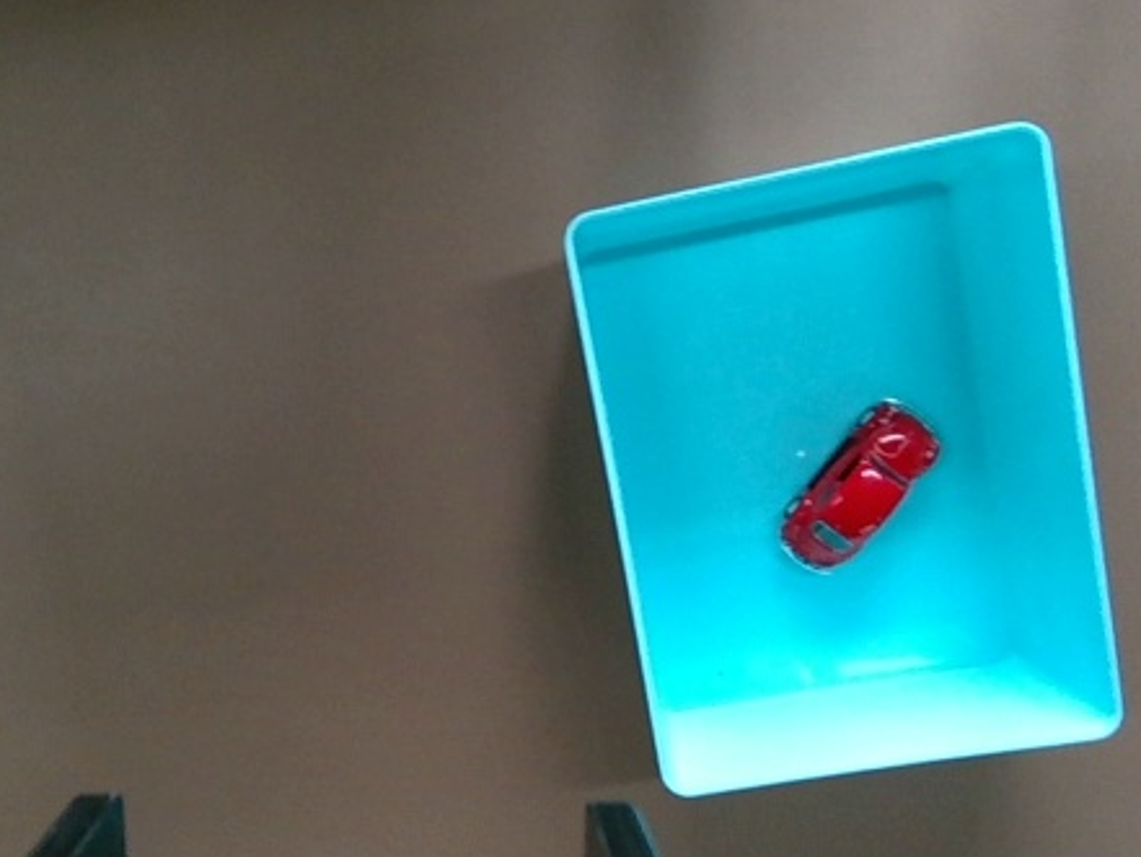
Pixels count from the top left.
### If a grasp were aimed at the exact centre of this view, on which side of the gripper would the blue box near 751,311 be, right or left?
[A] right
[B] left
[A]

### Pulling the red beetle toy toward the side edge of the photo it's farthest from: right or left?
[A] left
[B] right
[A]

